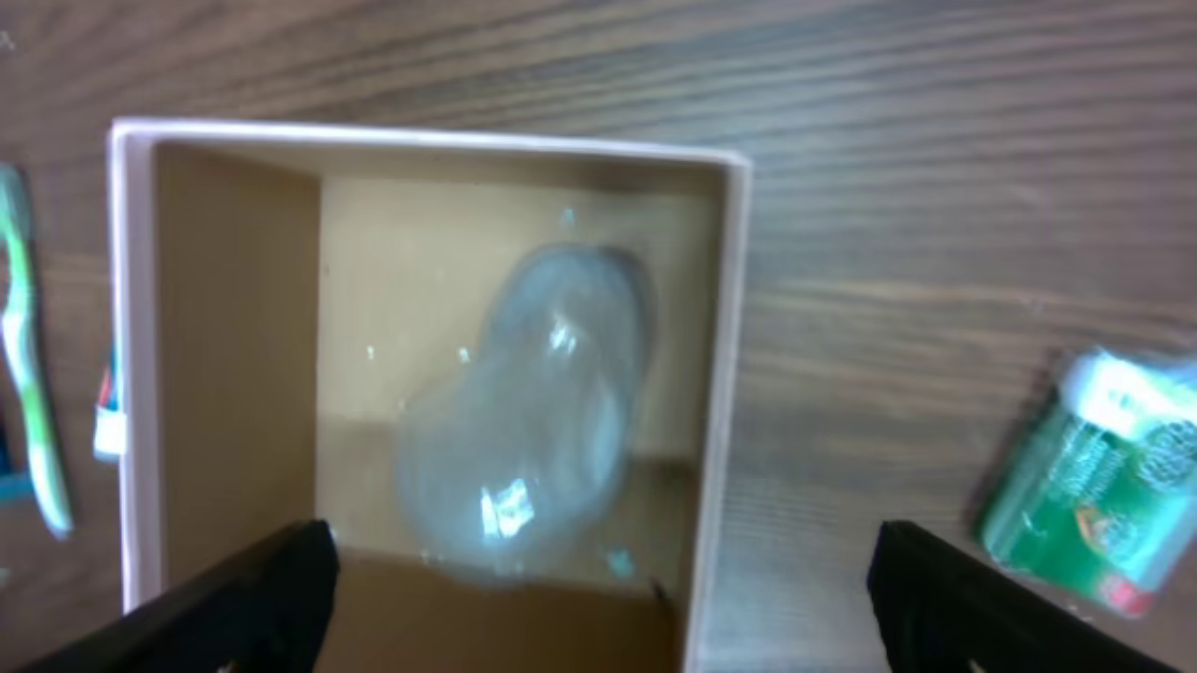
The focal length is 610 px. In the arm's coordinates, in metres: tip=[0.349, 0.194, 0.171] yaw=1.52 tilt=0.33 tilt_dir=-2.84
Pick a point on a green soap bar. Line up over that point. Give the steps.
Green soap bar: pixel (1091, 516)
Where the gripper would land: (642, 366)
Gap right in the image ≈ 0.170 m
Gap up in the image ≈ -0.046 m
Image right, in the arm's axes = (cos(yaw), sin(yaw)) = (cos(1.52), sin(1.52)) = (0.051, 0.999)
Image up, in the arm's axes = (-sin(yaw), cos(yaw)) = (-0.999, 0.051)
Move = gap right * image right + gap up * image up = 0.170 * (0.051, 0.999) + (-0.046) * (-0.999, 0.051) = (0.055, 0.167) m
Target = tip + move = (0.349, 0.194) + (0.055, 0.167) = (0.404, 0.361) m
Length of the move = sqrt(0.055^2 + 0.167^2) = 0.176 m
Lined up already (within 0.02 m)? 0.176 >= 0.02, so no
